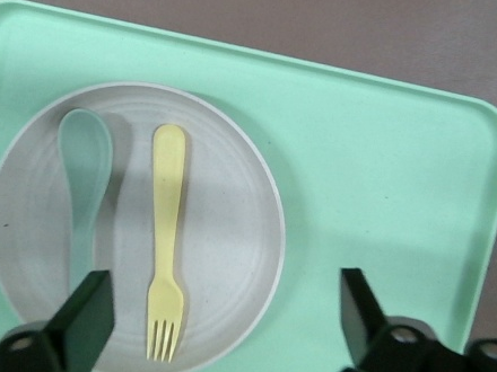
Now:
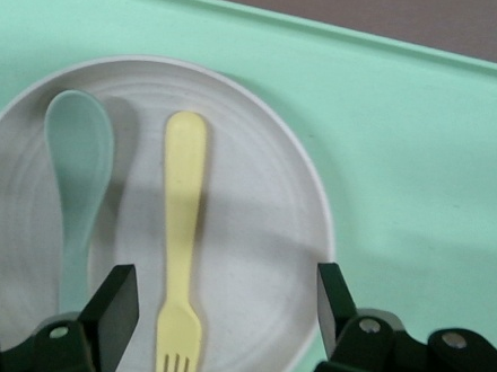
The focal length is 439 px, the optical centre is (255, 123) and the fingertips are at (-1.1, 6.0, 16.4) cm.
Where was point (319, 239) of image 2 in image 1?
[274, 225]
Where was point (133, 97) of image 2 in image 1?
[128, 113]
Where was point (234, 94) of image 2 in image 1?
[205, 110]
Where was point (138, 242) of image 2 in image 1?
[132, 230]
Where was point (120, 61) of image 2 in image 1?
[116, 86]
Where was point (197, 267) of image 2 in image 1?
[180, 249]
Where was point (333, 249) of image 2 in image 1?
[284, 233]
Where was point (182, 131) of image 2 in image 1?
[166, 140]
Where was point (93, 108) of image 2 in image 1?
[96, 123]
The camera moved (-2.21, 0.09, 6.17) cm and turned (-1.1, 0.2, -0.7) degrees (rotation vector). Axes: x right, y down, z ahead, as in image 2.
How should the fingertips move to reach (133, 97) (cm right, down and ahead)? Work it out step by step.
Match in image 1: (128, 113)
Lens distortion: small
With the camera's turn undone = (128, 113) rotated by (1.1, -0.2, 0.7) degrees = (126, 103)
Disparity in x = 126 - 133 = -7 px, too small to triangulate
Depth ≈ 24.2 cm
Right of the camera = (x - centre x) · depth / focal length = (133 - 255) · 24.2 / 439 = -6.7 cm
Down from the camera = (y - centre y) · depth / focal length = (97 - 123) · 24.2 / 439 = -1.4 cm
Offset = (right, down, depth) - fingertips = (-6.7, -1.4, 24.2) - (-1.1, 6.0, 16.4) = (-5.6, -7.4, 7.8) cm
Between the fingers? no
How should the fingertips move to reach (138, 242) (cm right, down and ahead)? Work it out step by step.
Match in image 1: (132, 230)
Lens distortion: small
With the camera's turn undone = (132, 230) rotated by (1.1, -0.2, 0.7) degrees = (130, 220)
Disparity in y = 220 - 242 = -22 px
Pixels from centre = 220 - 123 = 97 px
Depth = (focal length · move down - pixels from centre · move ahead) / disparity = (439 · 0.09 - 97 · 6.17) / (-22) = (39.51 - 598.49) / (-22) = -558.98 / (-22) = 25.4 cm
Right of the camera = (x - centre x) · depth / focal length = (138 - 255) · 25.4 / 439 = -6.8 cm
Down from the camera = (y - centre y) · depth / focal length = (242 - 123) · 25.4 / 439 = 6.9 cm
Offset = (right, down, depth) - fingertips = (-6.8, 6.9, 25.4) - (-1.1, 6.0, 16.4) = (-5.7, 0.9, 9.0) cm
Between the fingers? no
